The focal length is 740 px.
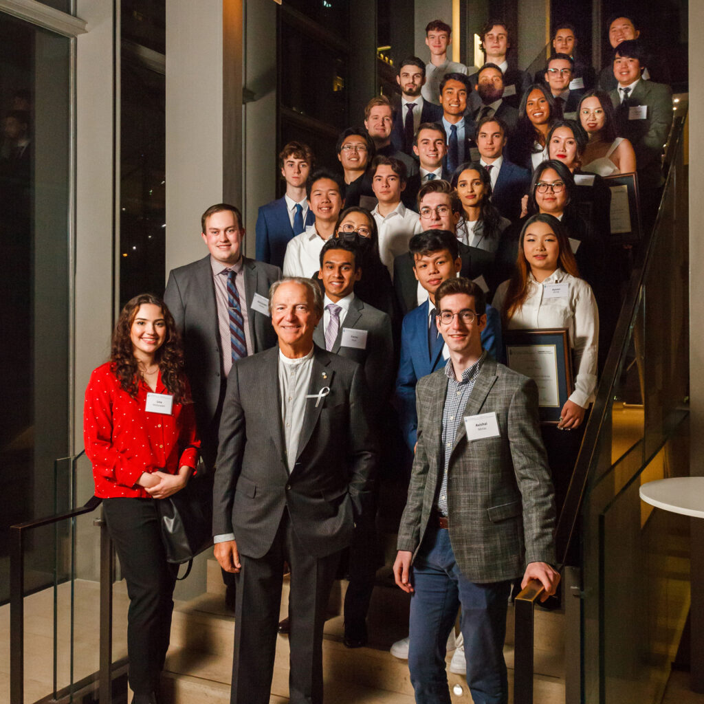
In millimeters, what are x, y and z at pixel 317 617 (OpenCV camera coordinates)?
(-129, 989, 2746)

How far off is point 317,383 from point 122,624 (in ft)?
4.97

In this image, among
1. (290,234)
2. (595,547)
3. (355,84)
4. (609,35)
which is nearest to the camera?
(595,547)

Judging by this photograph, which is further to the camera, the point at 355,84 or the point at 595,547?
the point at 355,84

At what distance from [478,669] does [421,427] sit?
2.61 ft

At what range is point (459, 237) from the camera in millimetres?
4137

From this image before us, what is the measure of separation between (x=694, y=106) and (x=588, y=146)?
1.25 m

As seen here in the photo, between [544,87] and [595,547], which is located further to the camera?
[544,87]

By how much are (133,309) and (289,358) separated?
0.72 meters

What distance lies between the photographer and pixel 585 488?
7.39 ft

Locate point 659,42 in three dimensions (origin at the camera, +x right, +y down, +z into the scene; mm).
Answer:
(2436, -2447, 5844)

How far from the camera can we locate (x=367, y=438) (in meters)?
2.79

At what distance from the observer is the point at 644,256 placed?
375 cm

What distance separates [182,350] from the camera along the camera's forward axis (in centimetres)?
309

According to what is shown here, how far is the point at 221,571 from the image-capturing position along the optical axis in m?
3.72

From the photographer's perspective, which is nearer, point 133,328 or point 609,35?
point 133,328

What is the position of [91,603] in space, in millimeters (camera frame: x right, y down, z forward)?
(-1145, 1106, 3238)

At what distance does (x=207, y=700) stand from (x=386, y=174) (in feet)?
9.10

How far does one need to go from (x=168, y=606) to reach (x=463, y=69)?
440 cm

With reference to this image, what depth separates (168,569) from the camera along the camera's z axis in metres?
3.02

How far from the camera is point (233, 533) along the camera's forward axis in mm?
2756

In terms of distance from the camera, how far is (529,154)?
4914 millimetres

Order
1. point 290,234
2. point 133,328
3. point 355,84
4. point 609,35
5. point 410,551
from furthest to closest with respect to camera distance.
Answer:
1. point 355,84
2. point 609,35
3. point 290,234
4. point 133,328
5. point 410,551
